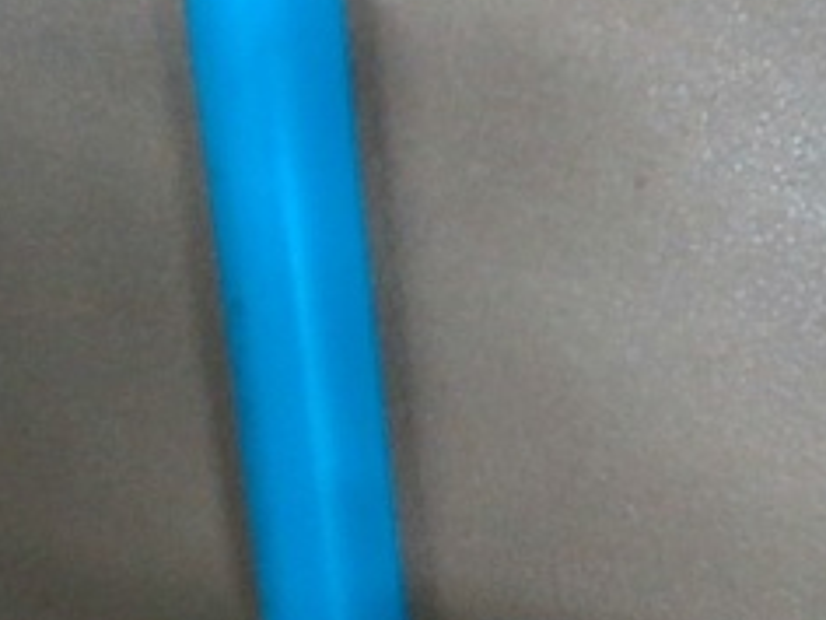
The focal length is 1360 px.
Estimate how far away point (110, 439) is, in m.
0.14
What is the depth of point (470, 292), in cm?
14.0
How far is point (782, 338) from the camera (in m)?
0.14
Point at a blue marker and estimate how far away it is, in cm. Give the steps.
Position in the image: (267, 29)
Endpoints: (252, 551), (398, 535)
Size in pixels = sqrt((398 - 252)^2 + (551 - 535)^2) = 147 px
True size: about 1.4 cm
Distance from the camera = focal length * true size / size in pixels = 1360 * 1.4 / 147 = 13.0 cm
